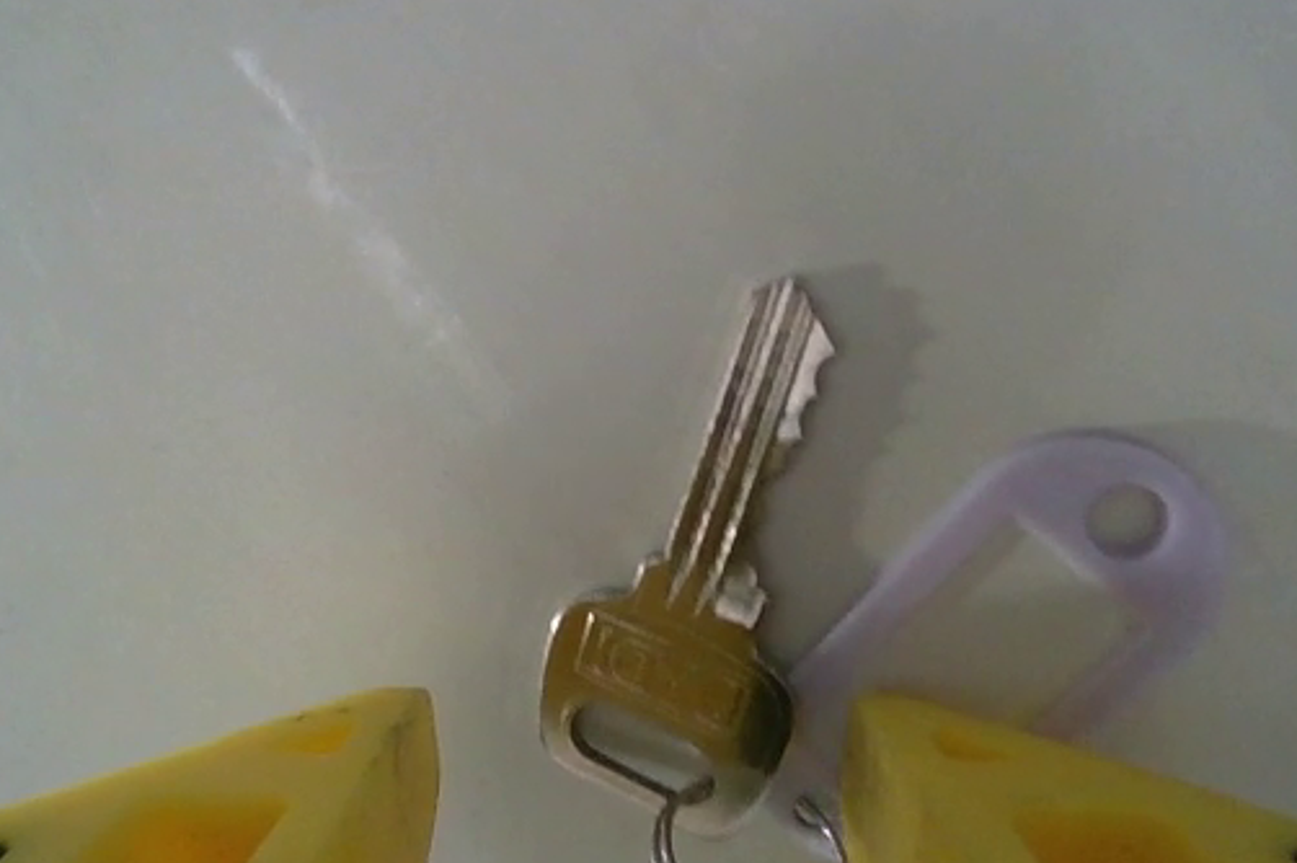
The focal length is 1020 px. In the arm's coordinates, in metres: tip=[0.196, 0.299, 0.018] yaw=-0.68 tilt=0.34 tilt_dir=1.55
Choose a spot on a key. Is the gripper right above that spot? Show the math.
Key: pixel (662, 657)
Spot straight below the gripper: (649, 714)
Gap right in the image ≈ 0.001 m
Gap up in the image ≈ 0.005 m
Image right, in the arm's axes = (cos(yaw), sin(yaw)) = (cos(-0.68), sin(-0.68)) = (0.778, -0.629)
Image up, in the arm's axes = (-sin(yaw), cos(yaw)) = (0.629, 0.778)
Move = gap right * image right + gap up * image up = 0.001 * (0.778, -0.629) + 0.005 * (0.629, 0.778) = (0.004, 0.003) m
Target = tip + move = (0.196, 0.299) + (0.004, 0.003) = (0.200, 0.302) m
Length of the move = sqrt(0.004^2 + 0.003^2) = 0.005 m
Lined up (within 0.02 m)? 0.005 < 0.02, so yes
